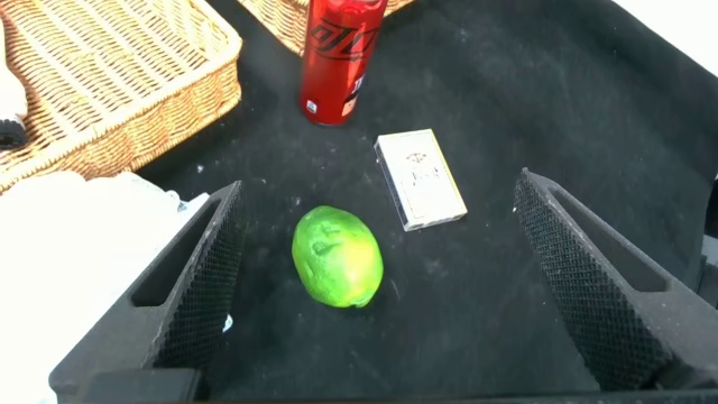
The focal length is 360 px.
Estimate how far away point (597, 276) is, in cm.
8.4
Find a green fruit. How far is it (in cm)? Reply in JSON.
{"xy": [337, 257], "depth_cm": 25.5}
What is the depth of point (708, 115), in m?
0.535
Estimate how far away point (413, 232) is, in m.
0.343
